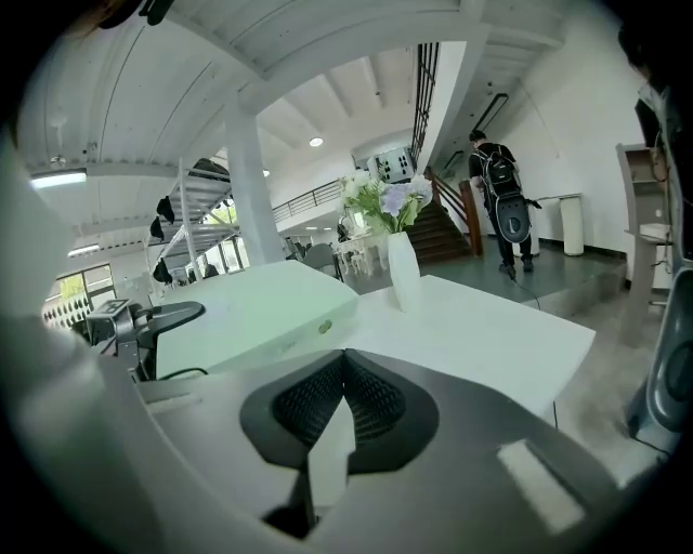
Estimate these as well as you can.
What's the z-distance of the point at [313, 193] from the camera? Reply in plain English. Answer: Measured from the camera, the point at [313, 193] is 6.31 m away.
What's the depth of the point at [369, 154] in this frame? Reply in plain English. Answer: The z-distance from the camera to the point at [369, 154] is 5.92 m.
Does the point at [278, 201] lie farther from the camera than the point at [374, 228]? Write 1 for yes and 0 for no. Answer: 1
Which is the more distant of the point at [267, 211] and the point at [400, 124]? Reply in plain English. Answer: Looking at the point at [267, 211] and the point at [400, 124], the one further back is the point at [400, 124].
How far away does the point at [304, 159] sit from the point where this was shot? Reply in plain English. Answer: From where the picture was taken, the point at [304, 159] is about 6.02 m away.
